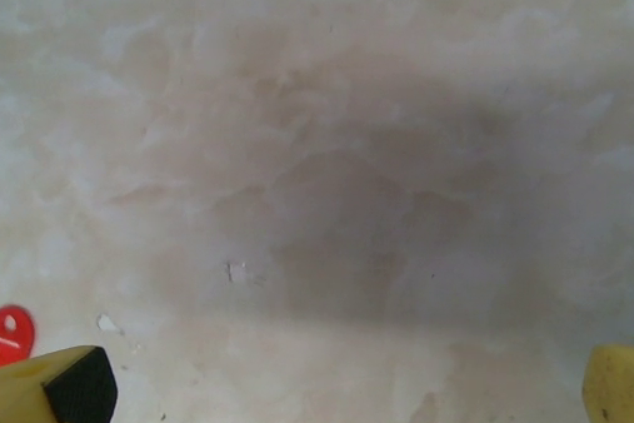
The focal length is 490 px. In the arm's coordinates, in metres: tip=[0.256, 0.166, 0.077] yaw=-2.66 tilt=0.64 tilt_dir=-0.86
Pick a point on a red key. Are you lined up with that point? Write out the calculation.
Red key: at (5, 338)
Going straight down, the gripper lands at: (383, 329)
Offset right in the picture ≈ -0.137 m
Offset up in the picture ≈ -0.005 m
Picture right, in the arm's axes = (cos(yaw), sin(yaw)) = (cos(-2.66), sin(-2.66)) = (-0.886, -0.463)
Picture up, in the arm's axes = (-sin(yaw), cos(yaw)) = (0.463, -0.886)
Move = offset right × picture right + offset up × picture up = -0.137 × (-0.886, -0.463) + (-0.005) × (0.463, -0.886) = (0.119, 0.068) m
New position = tip + move = (0.256, 0.166) + (0.119, 0.068) = (0.375, 0.234) m
Length of the move = √(0.119² + 0.068²) = 0.137 m
Lined up (within 0.02 m)? 0.137 ≥ 0.02, so no
